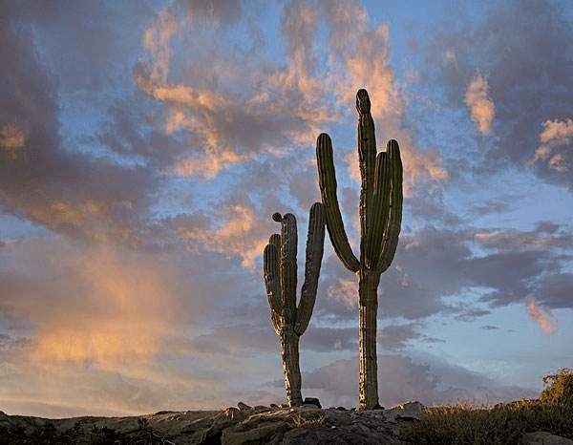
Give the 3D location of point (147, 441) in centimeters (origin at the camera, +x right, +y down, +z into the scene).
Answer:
(-274, 432, 1366)

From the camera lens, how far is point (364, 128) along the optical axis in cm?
1853

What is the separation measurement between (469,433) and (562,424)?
228 cm

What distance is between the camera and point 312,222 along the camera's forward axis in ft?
57.7

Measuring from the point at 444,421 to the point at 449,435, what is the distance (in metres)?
0.41

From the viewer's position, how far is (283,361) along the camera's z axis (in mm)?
17500

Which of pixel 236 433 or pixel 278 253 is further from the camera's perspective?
pixel 278 253

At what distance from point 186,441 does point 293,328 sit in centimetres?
477

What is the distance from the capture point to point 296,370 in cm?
1733

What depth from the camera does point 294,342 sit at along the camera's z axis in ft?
57.1

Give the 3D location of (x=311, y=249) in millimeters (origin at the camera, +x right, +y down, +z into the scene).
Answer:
(636, 684, 17422)

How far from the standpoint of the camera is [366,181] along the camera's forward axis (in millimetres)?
18125

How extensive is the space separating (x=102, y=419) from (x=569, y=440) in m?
10.9

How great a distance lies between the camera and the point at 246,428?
1235cm

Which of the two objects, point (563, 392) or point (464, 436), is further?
point (563, 392)

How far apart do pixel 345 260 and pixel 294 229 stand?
1537 mm

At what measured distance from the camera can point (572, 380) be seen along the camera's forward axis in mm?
16156

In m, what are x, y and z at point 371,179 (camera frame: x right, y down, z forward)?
(2.24, -1.14, 18.19)

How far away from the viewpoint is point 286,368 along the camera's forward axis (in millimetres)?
17359

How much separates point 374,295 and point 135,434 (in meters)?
6.75
